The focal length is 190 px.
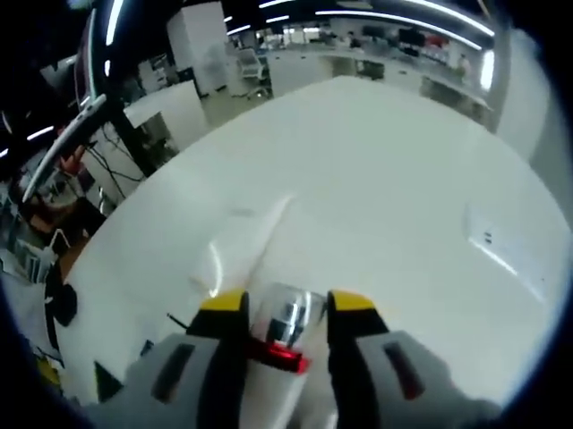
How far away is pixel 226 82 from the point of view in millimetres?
2752

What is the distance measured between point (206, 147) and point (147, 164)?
14.45 inches

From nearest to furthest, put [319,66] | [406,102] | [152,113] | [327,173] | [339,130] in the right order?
[327,173]
[339,130]
[406,102]
[152,113]
[319,66]

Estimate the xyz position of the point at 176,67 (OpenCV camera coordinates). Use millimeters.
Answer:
(-2536, -3386, 2852)

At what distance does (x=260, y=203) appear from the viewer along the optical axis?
0.193 meters

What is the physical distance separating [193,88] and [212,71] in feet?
8.970

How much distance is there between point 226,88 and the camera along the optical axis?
11.323ft

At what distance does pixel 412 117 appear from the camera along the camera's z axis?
30.5 cm

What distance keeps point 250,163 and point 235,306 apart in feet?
0.640

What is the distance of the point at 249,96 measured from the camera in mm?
2737

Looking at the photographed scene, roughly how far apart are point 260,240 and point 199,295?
74 millimetres

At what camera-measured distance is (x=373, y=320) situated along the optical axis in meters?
0.066

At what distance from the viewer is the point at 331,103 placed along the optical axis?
1.178 feet

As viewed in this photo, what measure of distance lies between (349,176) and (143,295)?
0.851 ft

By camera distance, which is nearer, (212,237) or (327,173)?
(212,237)

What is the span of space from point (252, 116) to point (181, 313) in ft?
1.181

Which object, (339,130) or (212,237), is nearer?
(212,237)

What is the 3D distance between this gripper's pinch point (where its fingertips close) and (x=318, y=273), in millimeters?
21

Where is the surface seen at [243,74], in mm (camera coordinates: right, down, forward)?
(-698, -2272, 2446)

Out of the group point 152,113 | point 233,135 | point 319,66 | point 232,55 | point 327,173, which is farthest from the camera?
point 232,55

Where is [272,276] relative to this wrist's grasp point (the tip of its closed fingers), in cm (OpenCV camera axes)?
(-2.1, -0.4, 1.5)

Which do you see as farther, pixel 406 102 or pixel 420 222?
pixel 406 102

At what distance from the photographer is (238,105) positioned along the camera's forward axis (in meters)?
2.490

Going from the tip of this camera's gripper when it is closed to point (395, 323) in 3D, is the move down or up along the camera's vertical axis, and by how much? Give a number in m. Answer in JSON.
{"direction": "down", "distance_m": 0.028}

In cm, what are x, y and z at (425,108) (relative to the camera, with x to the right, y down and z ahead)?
(38.8, -28.6, 35.2)

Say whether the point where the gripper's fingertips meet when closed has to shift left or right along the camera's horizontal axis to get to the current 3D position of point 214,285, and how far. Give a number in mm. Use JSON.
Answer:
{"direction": "left", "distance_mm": 71}

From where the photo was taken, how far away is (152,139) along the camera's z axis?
149.6 cm
